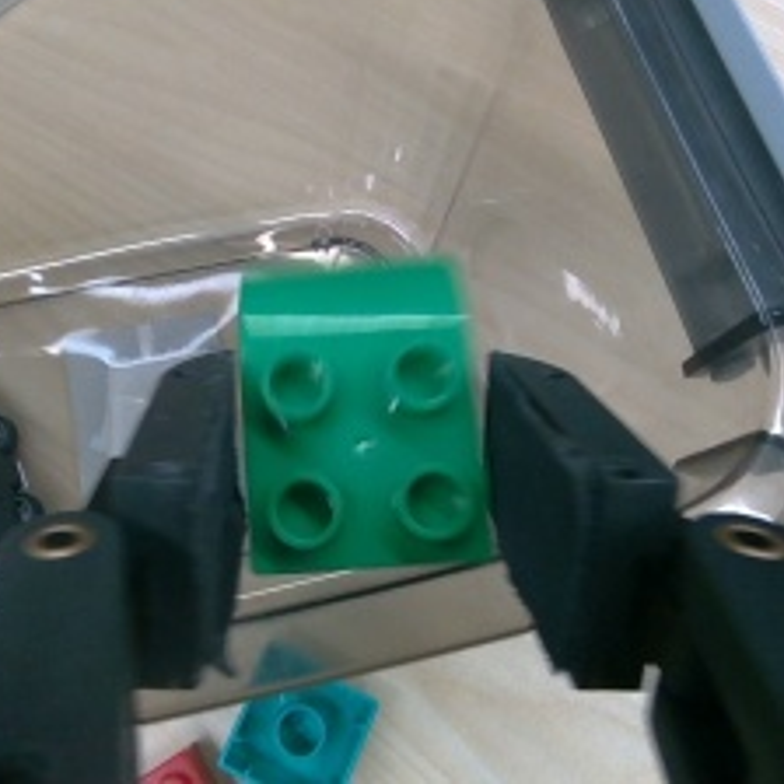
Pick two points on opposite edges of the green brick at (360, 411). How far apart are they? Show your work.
Actual size ≈ 4.1 cm
Opposite edges: (348, 271), (373, 564)
Apparent size = √((373 − 348)² + (564 − 271)²) = 294 px
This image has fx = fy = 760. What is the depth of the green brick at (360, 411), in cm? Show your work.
Distance from the camera = focal length × actual size ÷ apparent size = 760 × 4.1 ÷ 294 = 10.6 cm
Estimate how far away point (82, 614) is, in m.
0.061
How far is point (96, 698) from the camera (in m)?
0.053
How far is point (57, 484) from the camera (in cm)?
23.7
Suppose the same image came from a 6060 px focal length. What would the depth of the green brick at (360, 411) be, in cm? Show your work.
Distance from the camera = focal length × actual size ÷ apparent size = 6060 × 4.1 ÷ 294 = 84.5 cm
